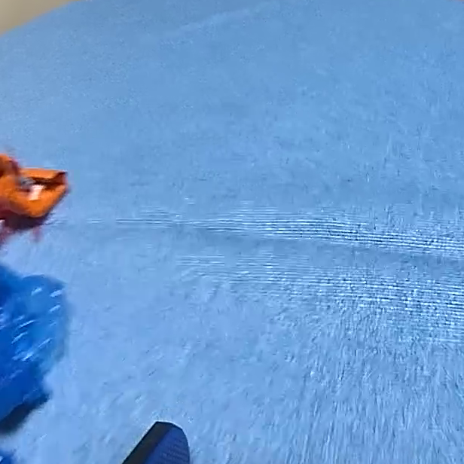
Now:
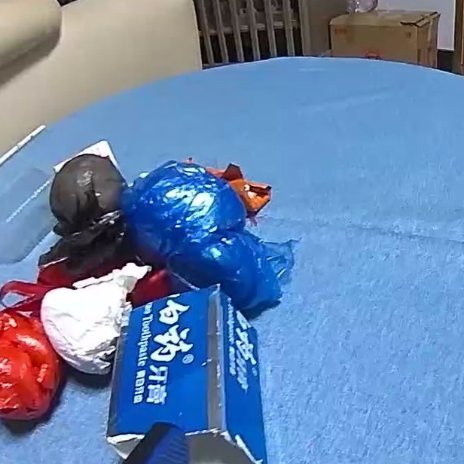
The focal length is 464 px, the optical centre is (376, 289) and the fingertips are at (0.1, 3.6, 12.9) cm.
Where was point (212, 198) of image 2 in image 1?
out of view
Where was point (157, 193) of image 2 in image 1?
out of view
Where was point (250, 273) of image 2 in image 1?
out of view
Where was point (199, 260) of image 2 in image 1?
out of view
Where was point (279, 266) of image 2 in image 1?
[28, 344]
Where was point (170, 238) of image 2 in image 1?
out of view
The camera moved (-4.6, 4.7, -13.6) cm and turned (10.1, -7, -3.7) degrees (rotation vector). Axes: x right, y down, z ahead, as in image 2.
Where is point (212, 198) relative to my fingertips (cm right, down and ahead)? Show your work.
In image 1: out of view, so can't triangulate
Estimated depth ≈ 24.1 cm
Right of the camera ≈ -9.1 cm
Down from the camera ≈ -5.0 cm
From the fingertips = (right, down, depth) - fingertips = (-9.1, -5.0, 24.1) - (0.1, 3.6, 12.9) = (-9.2, -8.6, 11.2) cm
Between the fingers? no
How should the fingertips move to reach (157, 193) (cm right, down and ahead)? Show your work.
In image 1: out of view, so can't triangulate
Estimated depth ≈ 23.3 cm
Right of the camera ≈ -12.2 cm
Down from the camera ≈ -5.3 cm
From the fingertips = (right, down, depth) - fingertips = (-12.2, -5.3, 23.3) - (0.1, 3.6, 12.9) = (-12.3, -8.9, 10.4) cm
Between the fingers? no
